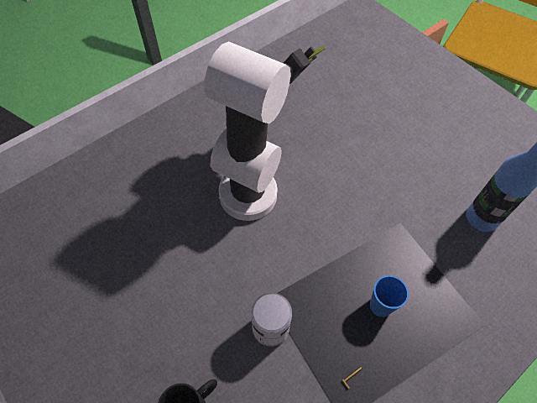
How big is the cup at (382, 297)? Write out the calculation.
Real span ≈ 7.7 cm
Endpoints: (370, 305), (403, 284)
Apparent span = √((403 − 370)² + (305 − 284)²) = 39 px
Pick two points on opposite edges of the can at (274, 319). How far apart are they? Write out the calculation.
Real span ≈ 6.9 cm
Endpoints: (252, 319), (290, 319)
Apparent span = 290 − 252 = 38 px
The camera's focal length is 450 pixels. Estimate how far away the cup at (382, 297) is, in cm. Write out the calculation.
Distance = focal length × real span / apparent span = 450 × 7.7 / 39 = 88.8 cm
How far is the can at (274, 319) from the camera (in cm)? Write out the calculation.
Distance = focal length × real span / apparent span = 450 × 6.9 / 38 = 81.7 cm
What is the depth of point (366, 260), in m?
0.991
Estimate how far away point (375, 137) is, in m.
1.168
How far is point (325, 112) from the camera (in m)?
1.209
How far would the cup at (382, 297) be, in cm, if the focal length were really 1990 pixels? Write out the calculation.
Distance = focal length × real span / apparent span = 1990 × 7.7 / 39 = 392.9 cm
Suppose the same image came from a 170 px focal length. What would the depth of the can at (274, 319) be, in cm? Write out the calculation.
Distance = focal length × real span / apparent span = 170 × 6.9 / 38 = 30.9 cm
